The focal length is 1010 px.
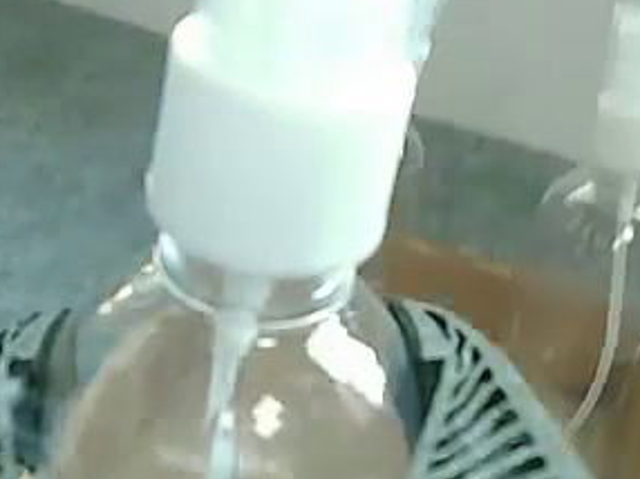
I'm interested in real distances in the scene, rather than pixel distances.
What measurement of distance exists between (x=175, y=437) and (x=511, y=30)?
389 mm

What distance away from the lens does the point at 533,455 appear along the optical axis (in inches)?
3.82

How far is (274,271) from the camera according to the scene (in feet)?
0.315

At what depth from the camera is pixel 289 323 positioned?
4.03 inches

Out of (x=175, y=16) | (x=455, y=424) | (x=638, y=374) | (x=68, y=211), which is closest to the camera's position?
(x=455, y=424)

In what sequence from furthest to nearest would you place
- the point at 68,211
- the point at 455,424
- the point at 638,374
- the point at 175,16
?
the point at 175,16, the point at 68,211, the point at 638,374, the point at 455,424

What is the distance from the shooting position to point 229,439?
10.4 cm

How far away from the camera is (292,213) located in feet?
0.301

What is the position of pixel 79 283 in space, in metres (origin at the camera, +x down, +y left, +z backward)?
(0.016, 0.087, -0.364)

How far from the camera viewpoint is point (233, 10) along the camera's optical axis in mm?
84

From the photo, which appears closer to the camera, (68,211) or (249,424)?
(249,424)

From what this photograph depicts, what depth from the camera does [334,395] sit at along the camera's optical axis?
0.347ft

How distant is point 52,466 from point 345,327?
3.4 centimetres

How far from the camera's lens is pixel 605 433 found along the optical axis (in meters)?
0.340

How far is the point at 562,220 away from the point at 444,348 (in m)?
0.196

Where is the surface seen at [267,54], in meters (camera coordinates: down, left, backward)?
(-0.016, 0.004, -0.084)

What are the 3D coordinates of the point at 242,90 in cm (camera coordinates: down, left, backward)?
(-1.3, 0.7, -8.6)

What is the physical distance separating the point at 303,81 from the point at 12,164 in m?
0.355

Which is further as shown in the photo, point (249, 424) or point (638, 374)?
point (638, 374)

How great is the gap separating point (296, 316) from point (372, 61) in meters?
0.029

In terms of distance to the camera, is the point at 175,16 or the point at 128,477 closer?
the point at 128,477

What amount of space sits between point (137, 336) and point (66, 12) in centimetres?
46.0

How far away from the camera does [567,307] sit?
33.4 cm
